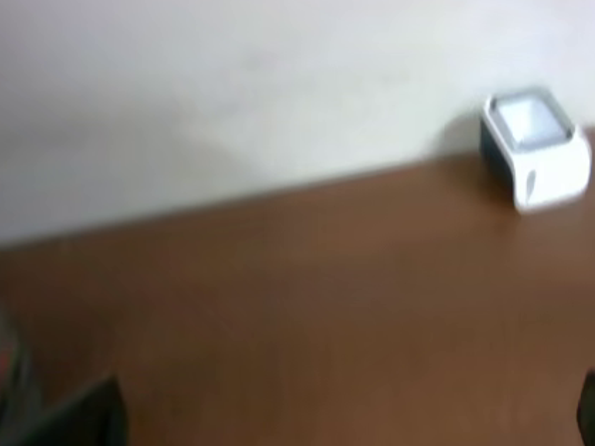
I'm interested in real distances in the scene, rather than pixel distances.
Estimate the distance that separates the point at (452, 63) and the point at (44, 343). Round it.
55 cm
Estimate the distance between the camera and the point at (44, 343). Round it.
53 cm
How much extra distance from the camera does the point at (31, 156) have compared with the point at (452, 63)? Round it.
9 cm
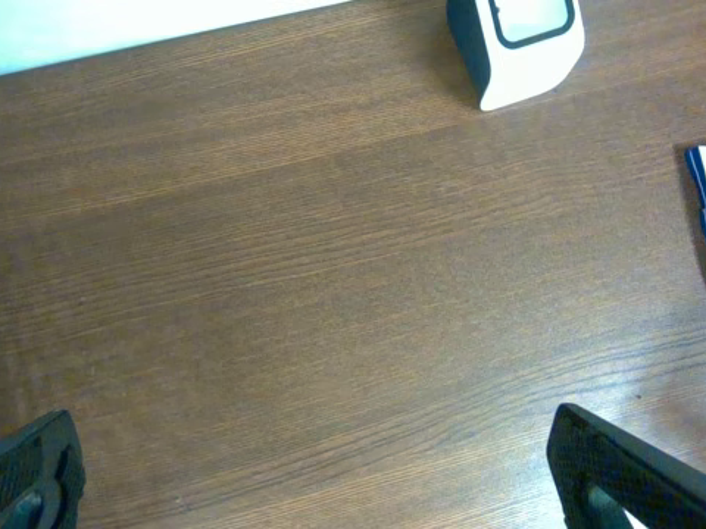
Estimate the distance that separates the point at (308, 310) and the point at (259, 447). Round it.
12 cm
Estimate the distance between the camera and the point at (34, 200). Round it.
41 cm
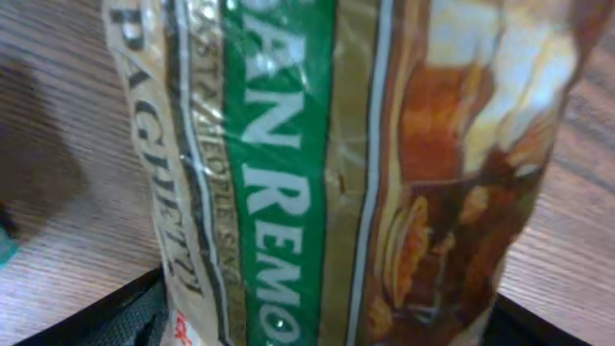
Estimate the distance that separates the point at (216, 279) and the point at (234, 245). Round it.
1 cm
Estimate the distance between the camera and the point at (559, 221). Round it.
10 cm
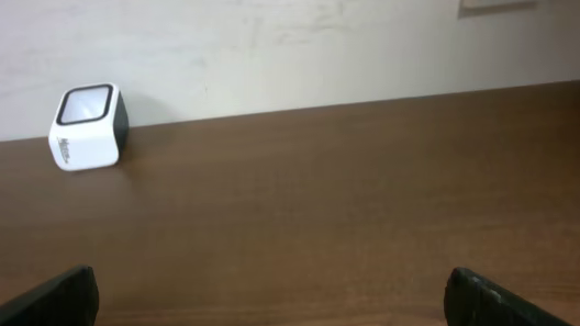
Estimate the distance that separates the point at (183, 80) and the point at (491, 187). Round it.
47 cm
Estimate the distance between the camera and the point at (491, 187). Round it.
40 cm
